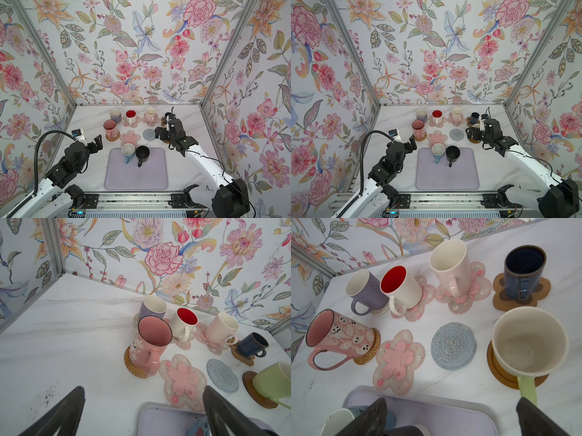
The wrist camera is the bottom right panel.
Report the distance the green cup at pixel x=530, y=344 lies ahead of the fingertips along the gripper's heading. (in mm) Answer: 136mm
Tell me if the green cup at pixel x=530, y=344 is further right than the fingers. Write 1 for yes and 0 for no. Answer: 1
